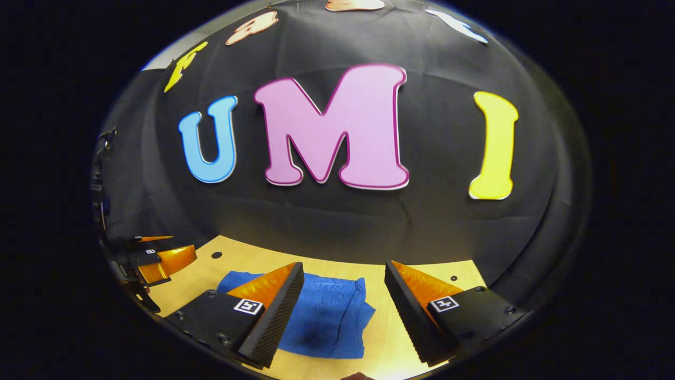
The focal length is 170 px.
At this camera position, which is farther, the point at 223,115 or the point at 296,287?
the point at 223,115

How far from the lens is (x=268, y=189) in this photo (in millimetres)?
441

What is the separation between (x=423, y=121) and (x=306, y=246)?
514 mm

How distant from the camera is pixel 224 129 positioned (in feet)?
1.266

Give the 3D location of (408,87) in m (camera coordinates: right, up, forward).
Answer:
(0.142, 0.244, 0.257)

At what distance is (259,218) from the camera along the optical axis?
50.9cm

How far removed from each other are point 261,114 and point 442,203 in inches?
20.08

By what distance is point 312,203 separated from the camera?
0.429 m

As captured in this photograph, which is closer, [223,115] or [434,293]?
[434,293]

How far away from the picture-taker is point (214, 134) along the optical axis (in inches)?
15.57

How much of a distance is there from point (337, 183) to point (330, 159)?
0.215ft

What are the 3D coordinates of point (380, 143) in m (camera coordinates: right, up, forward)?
(0.084, 0.116, 0.318)

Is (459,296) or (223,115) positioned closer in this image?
(459,296)

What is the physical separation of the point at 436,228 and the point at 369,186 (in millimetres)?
232

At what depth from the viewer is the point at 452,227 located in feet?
1.248

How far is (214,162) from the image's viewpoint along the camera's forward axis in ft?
1.428

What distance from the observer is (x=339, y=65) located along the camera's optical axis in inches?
10.57
